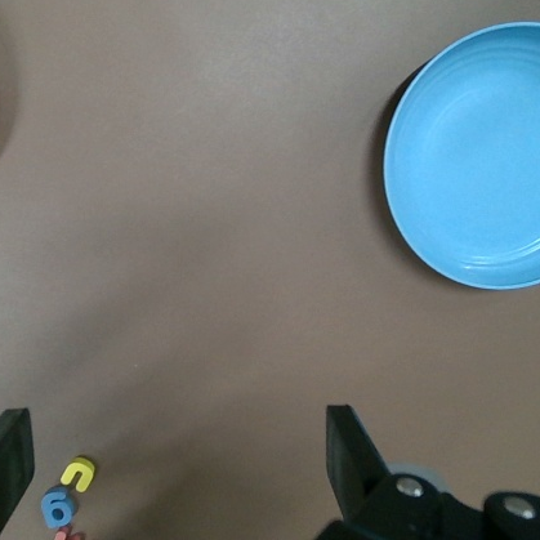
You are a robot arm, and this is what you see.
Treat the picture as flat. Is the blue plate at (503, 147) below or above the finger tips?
above
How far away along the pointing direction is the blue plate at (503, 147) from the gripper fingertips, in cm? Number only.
23.4
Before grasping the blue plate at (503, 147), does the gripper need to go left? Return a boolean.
false
